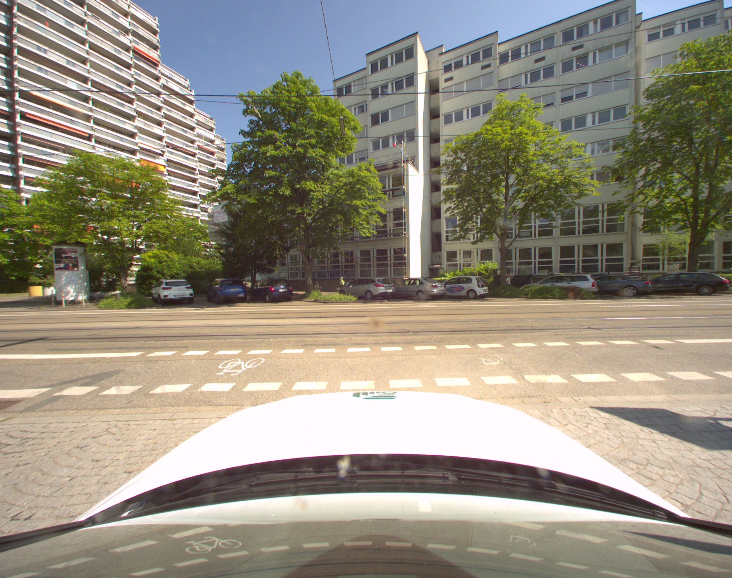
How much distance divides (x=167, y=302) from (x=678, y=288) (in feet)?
105

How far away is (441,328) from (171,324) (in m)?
9.02

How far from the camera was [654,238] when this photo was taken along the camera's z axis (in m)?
27.0

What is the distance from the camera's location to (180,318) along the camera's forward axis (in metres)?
11.1

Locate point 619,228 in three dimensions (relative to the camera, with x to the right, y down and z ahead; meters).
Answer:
(23.09, -5.41, 25.44)

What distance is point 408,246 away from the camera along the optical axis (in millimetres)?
25314

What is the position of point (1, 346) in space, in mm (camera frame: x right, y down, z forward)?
(-9223, 1450, 6838)

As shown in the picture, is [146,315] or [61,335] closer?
[61,335]

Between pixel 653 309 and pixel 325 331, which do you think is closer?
pixel 325 331

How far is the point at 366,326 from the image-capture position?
326 inches

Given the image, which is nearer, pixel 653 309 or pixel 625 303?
pixel 653 309

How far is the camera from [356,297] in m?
16.7

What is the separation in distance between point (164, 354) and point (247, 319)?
4583 mm

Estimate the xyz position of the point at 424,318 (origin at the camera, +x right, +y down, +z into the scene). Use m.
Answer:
(1.82, 1.07, 9.39)

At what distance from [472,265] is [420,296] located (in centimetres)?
1489

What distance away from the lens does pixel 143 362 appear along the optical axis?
17.5ft

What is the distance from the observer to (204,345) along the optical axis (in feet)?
21.6

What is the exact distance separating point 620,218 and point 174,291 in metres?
34.0

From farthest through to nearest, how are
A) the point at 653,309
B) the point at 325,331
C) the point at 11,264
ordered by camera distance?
1. the point at 11,264
2. the point at 653,309
3. the point at 325,331

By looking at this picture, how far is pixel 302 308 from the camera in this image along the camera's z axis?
1392 centimetres

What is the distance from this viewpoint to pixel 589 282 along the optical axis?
1693 cm

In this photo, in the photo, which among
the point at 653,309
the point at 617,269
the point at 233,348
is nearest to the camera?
the point at 233,348

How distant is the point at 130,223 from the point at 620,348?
25.8 m
